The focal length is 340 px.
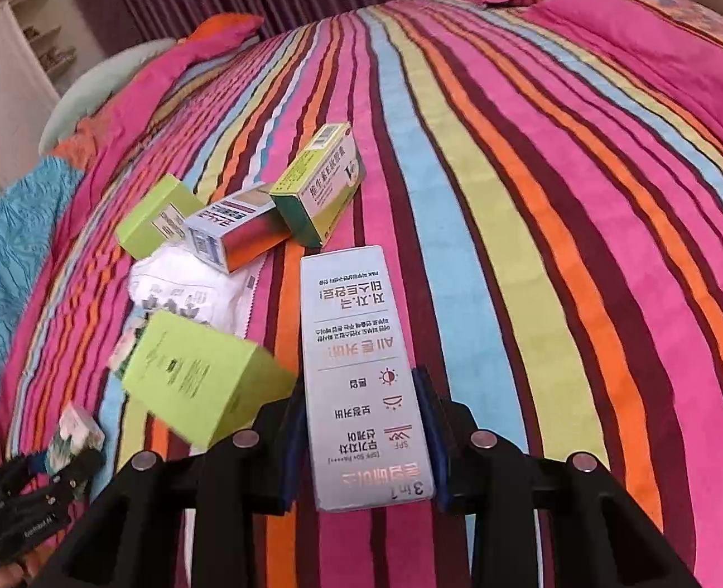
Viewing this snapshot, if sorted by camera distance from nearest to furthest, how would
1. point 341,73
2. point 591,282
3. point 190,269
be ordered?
1. point 591,282
2. point 190,269
3. point 341,73

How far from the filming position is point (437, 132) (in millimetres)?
281

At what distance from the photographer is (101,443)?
19.2 centimetres

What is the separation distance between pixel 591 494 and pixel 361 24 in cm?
102.7

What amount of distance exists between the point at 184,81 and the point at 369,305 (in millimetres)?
953

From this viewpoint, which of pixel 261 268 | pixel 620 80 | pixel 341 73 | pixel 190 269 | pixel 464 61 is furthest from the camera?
pixel 341 73

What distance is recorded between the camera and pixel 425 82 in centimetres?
35.6

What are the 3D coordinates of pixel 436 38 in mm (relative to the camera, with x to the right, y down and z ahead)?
(132, -449, 470)

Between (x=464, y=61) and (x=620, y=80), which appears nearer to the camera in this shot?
(x=620, y=80)

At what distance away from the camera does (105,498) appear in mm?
47

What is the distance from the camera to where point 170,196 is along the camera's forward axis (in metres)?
0.27

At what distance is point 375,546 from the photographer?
4.84 inches

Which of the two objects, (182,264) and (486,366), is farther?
(182,264)

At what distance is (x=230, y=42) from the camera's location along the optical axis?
34.16 inches

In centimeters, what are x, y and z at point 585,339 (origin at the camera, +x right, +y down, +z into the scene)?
(11.4, 2.4, 14.6)

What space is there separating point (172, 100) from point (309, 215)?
0.78 meters

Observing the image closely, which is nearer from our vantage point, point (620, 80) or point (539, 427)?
point (539, 427)

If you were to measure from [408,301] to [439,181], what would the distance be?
4.13 inches

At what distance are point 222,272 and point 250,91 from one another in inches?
20.58

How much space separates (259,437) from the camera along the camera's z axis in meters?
0.07

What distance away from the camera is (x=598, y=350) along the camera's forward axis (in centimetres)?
14.0

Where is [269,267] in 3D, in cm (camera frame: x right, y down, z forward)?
(-6.7, -1.9, 24.3)

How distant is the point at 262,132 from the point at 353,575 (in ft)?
1.49
